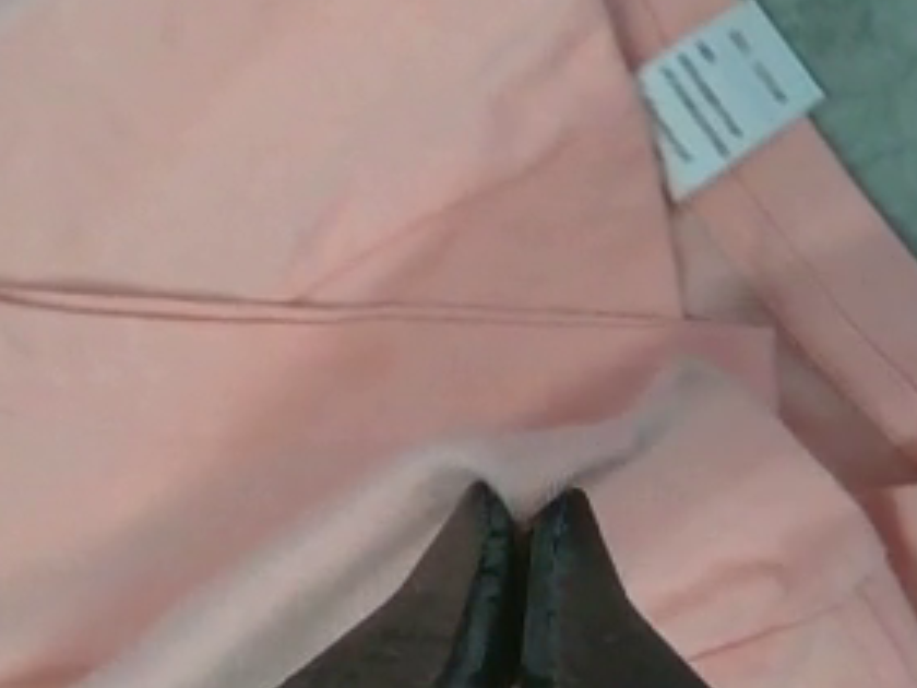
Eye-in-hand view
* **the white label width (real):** 3.2 centimetres
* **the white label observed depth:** 25.3 centimetres
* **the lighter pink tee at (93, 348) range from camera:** 27.3 centimetres
